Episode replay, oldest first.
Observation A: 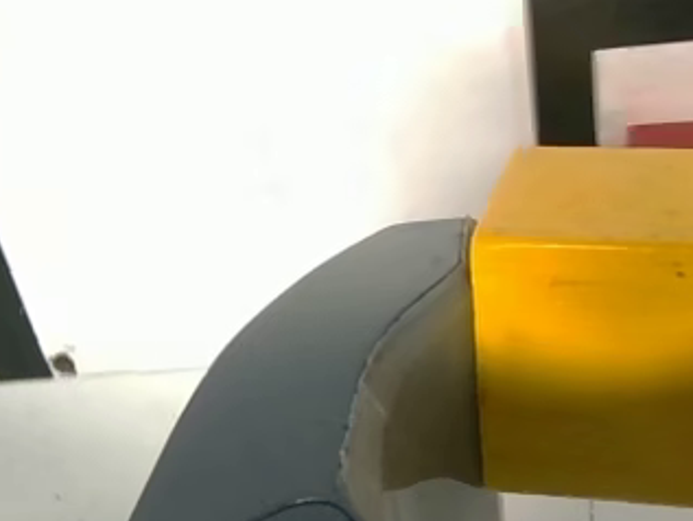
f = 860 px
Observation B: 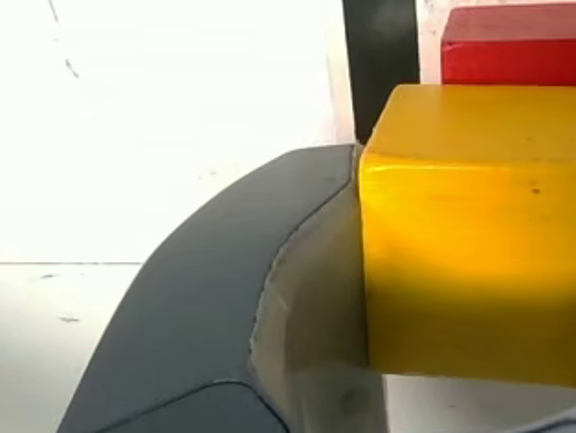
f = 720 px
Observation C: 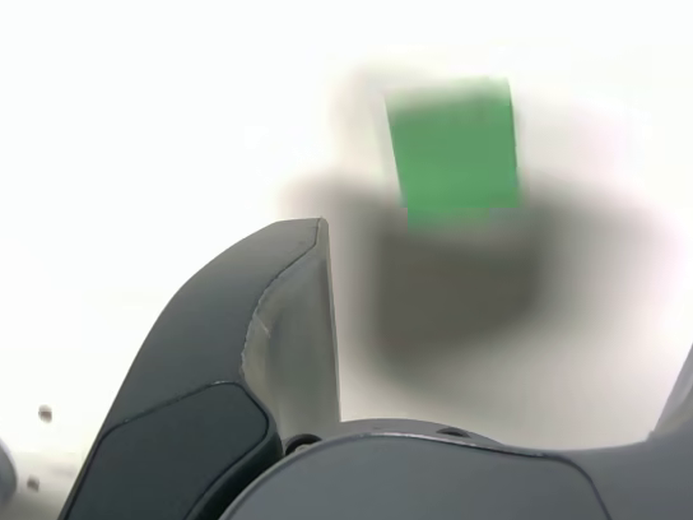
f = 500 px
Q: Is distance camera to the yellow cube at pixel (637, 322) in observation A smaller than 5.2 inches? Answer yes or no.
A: Yes.
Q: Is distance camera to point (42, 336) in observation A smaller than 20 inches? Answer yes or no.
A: Yes.
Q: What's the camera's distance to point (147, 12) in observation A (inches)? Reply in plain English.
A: It's about 10 inches away.
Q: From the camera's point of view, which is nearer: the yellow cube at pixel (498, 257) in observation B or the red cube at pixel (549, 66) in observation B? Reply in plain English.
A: It looks like the yellow cube is nearer.
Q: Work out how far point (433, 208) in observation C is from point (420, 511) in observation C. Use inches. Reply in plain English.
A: Best guess: 5 inches.
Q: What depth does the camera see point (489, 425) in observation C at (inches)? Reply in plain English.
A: Depth: 10 inches.
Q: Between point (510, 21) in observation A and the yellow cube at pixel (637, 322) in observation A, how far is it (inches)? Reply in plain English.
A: Straight line: 6 inches.
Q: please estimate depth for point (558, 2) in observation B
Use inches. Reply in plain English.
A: Looks like 6 inches.
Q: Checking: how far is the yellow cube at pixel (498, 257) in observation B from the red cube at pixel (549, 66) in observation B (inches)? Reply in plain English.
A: Somewhere around 2 inches.
